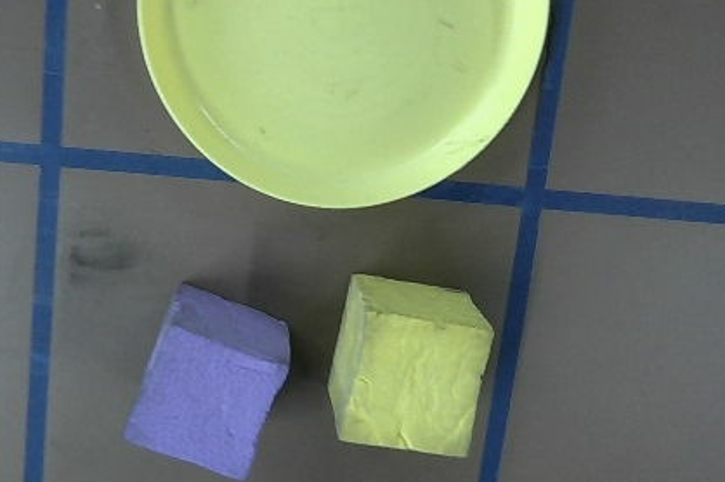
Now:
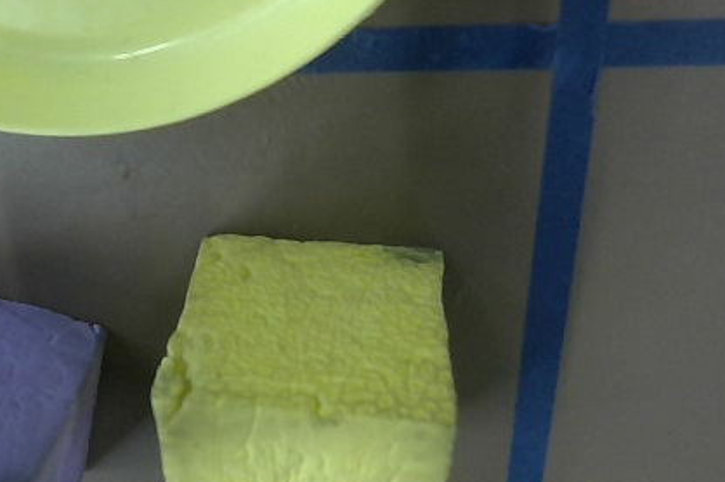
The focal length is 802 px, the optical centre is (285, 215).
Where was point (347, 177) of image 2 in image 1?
[426, 250]
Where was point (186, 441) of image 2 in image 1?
[376, 335]
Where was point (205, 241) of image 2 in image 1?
[353, 276]
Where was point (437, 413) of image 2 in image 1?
[485, 327]
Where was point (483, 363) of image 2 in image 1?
hidden
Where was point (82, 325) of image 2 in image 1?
[277, 320]
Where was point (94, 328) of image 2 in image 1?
[284, 323]
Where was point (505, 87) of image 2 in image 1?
[501, 213]
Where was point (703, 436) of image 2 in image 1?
[588, 411]
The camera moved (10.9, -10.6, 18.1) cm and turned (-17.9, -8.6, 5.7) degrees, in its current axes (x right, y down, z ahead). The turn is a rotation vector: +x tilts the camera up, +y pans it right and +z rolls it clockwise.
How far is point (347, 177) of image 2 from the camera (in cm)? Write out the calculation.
Match in image 1: (426, 250)
Lens distortion: small
With the camera's turn undone = (426, 250) rotated by (17.9, 8.6, -5.7) degrees = (554, -32)
Parallax in y = -32 − 177 = -209 px
Pixels from centre = -32 − 215 = -247 px
Depth = (focal length × move down − pixels from centre × move ahead) / parallax = (802 × (-10.6) − (-247) × 18.1) / (-209) = (-8501.2 − (-4470.7)) / (-209) = -4030.5 / (-209) = 19.3 cm
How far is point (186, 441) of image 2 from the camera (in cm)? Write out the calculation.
Match in image 1: (376, 335)
Lens distortion: small
With the camera's turn undone = (376, 335) rotated by (17.9, 8.6, -5.7) degrees = (502, 66)
Parallax in y = 66 − 441 = -375 px
Pixels from centre = 66 − 215 = -149 px
Depth = (focal length × move down − pixels from centre × move ahead) / parallax = (802 × (-10.6) − (-149) × 18.1) / (-375) = (-8501.2 − (-2696.9)) / (-375) = -5804.3 / (-375) = 15.5 cm
